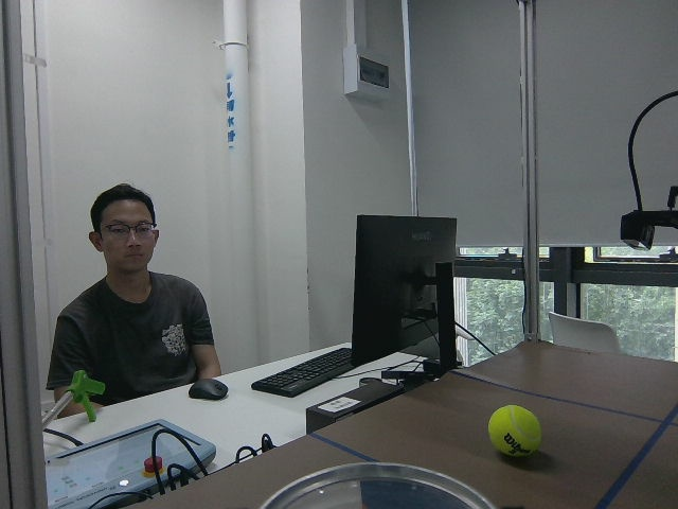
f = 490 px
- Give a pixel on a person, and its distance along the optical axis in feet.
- 134,306, 4.8 feet
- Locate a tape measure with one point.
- There isn't a tape measure in this view.
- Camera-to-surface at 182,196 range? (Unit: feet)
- From the viewpoint of this photo, the surface at 182,196 is 8.9 feet away.
